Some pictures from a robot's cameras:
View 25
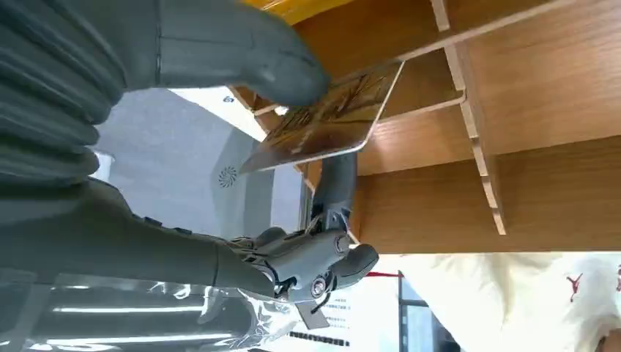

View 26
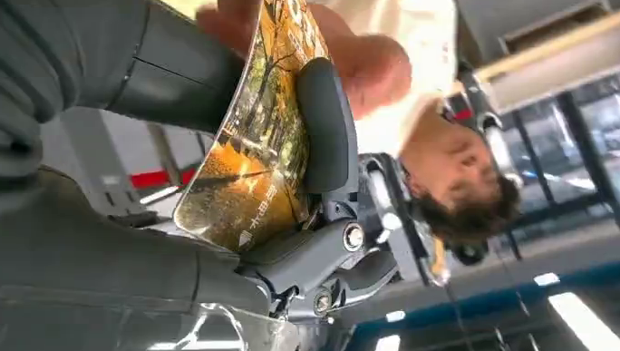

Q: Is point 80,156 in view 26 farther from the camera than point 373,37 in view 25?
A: yes
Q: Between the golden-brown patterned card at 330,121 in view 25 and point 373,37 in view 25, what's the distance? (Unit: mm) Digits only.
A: 48
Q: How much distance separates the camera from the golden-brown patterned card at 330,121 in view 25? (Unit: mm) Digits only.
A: 113
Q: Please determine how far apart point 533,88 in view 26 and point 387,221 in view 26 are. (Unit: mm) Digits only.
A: 1411
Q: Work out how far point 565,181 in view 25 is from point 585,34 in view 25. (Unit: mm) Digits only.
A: 79
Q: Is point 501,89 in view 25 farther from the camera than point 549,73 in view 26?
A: no
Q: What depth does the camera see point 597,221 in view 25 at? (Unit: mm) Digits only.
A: 162
